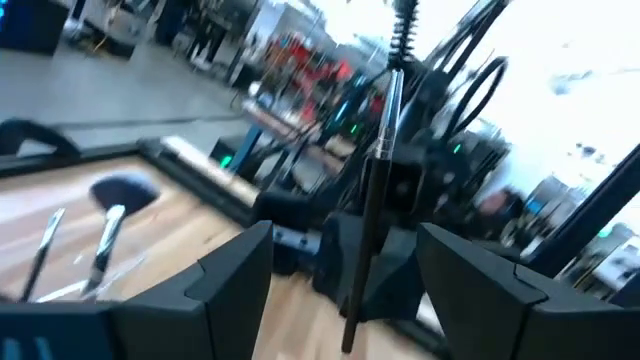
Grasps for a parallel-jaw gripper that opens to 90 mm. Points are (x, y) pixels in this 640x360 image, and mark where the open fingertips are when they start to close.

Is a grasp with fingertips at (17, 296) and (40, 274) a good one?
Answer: No

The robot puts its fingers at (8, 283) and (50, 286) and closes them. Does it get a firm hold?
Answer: Yes

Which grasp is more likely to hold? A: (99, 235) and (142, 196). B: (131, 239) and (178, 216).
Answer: A

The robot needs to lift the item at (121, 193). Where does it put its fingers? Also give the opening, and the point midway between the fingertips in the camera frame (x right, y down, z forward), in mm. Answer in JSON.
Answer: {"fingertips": [[83, 184], [154, 220]], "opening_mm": 77, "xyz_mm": [-211, 21, 334]}

